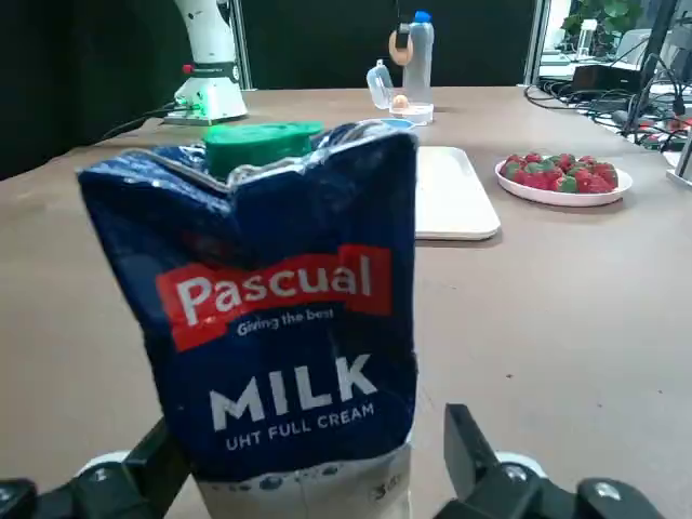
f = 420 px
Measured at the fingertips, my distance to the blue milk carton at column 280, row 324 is 71 millimeters.
